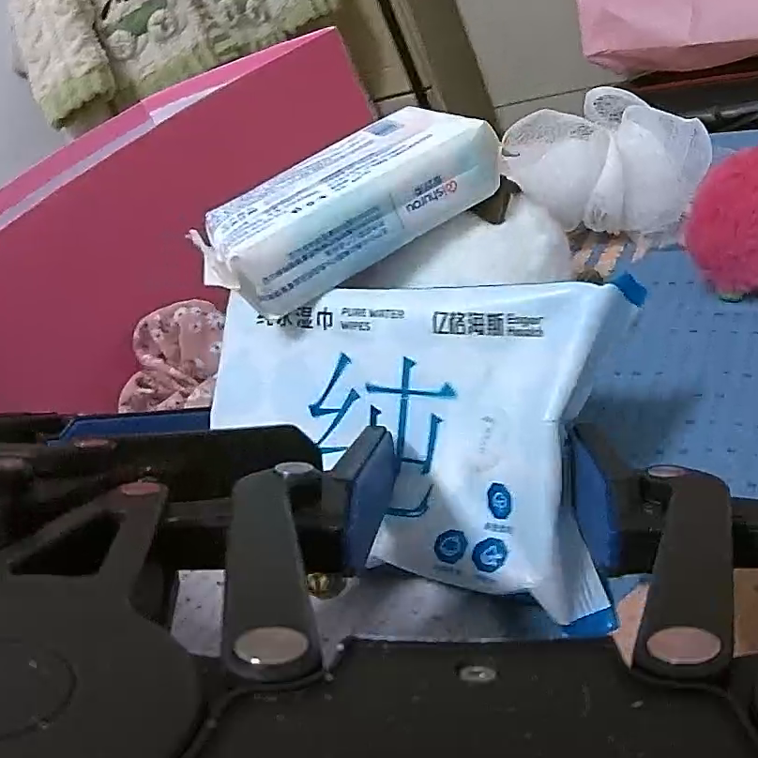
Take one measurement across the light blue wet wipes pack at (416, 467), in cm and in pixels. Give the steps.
Actual size ≈ 6.2 cm
Endpoints: (407, 570), (432, 289)
Size in pixels = √((432 - 407)² + (570 - 289)²) = 282 px
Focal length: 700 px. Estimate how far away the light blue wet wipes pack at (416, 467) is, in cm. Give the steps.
Distance = focal length × actual size / size in pixels = 700 × 6.2 / 282 = 15.4 cm
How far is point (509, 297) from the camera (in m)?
0.146
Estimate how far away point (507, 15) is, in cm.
103.4
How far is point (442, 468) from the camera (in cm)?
14.3
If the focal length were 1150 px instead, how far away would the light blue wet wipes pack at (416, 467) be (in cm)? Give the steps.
Distance = focal length × actual size / size in pixels = 1150 × 6.2 / 282 = 25.3 cm
